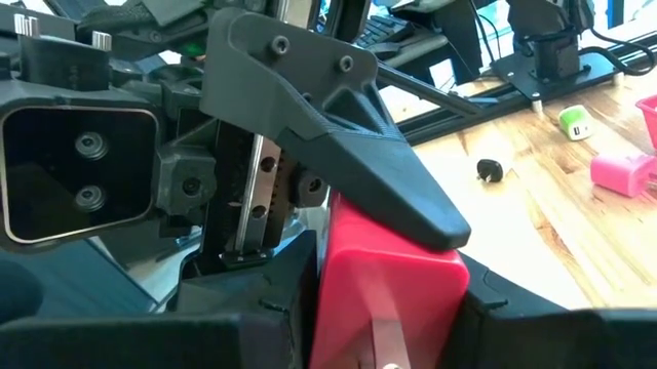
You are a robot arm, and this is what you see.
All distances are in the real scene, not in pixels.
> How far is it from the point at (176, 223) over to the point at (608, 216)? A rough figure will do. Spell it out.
thirty-seven centimetres
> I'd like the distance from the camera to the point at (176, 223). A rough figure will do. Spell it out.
thirteen centimetres
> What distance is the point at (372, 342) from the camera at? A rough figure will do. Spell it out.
seven centimetres
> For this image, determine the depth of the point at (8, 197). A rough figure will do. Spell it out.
nine centimetres
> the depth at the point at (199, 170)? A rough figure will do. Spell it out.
twelve centimetres
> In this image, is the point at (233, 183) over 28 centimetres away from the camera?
no
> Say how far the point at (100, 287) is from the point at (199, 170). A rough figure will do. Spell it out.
two hundred nineteen centimetres
